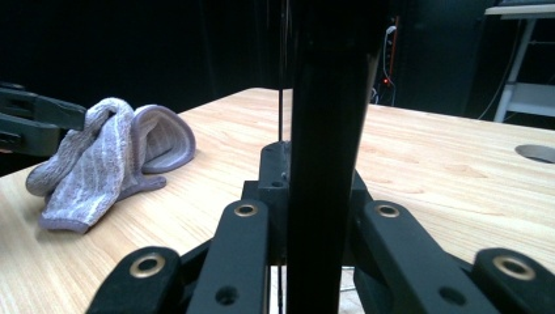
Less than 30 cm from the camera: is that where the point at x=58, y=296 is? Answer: Yes
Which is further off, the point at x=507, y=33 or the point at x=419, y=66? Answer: The point at x=419, y=66
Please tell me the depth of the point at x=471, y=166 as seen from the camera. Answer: 31.5 cm
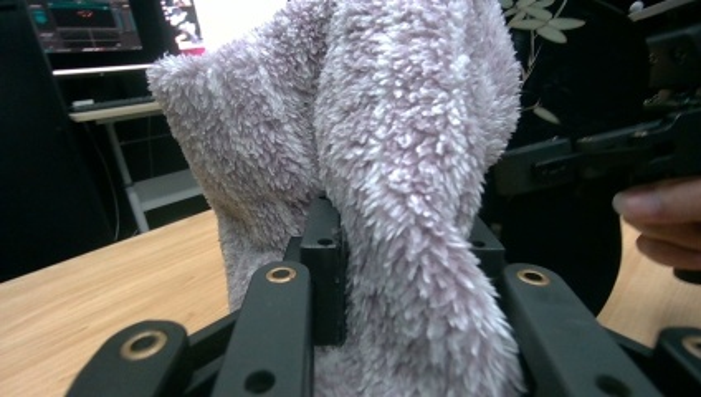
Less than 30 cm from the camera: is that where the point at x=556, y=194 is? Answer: Yes
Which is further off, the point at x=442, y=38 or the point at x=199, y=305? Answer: The point at x=199, y=305
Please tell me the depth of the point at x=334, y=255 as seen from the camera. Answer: 8.1 cm
